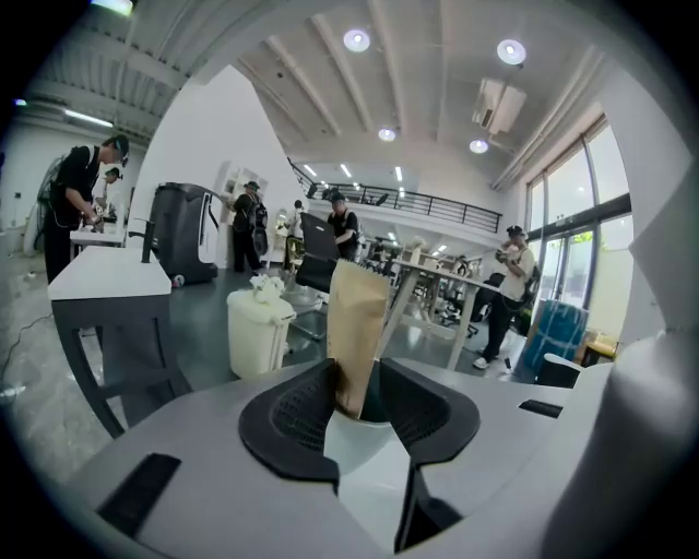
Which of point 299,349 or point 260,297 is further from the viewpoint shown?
point 299,349

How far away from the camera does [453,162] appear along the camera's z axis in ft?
14.737

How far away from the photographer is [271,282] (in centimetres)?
68.0

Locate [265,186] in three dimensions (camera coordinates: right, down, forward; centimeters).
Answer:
(-181.3, -197.3, 295.4)

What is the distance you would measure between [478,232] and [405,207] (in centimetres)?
263.3

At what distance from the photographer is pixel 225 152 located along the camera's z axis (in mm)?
1886

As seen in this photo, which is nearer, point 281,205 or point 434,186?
point 281,205

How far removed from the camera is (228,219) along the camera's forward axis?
94.03 inches

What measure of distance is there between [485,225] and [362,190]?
4751 millimetres

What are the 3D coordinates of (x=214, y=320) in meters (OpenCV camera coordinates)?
(-1.025, 0.301, 1.001)

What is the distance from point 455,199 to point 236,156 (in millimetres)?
6155

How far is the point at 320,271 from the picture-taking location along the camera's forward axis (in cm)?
133.3

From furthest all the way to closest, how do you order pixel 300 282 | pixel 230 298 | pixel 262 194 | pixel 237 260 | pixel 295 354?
1. pixel 262 194
2. pixel 237 260
3. pixel 300 282
4. pixel 295 354
5. pixel 230 298

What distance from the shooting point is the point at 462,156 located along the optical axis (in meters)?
4.332

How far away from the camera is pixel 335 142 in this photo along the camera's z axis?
17.859 feet

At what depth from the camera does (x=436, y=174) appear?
4788 mm

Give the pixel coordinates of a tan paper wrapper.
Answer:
(357, 329)

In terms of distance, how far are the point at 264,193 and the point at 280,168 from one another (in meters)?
0.767
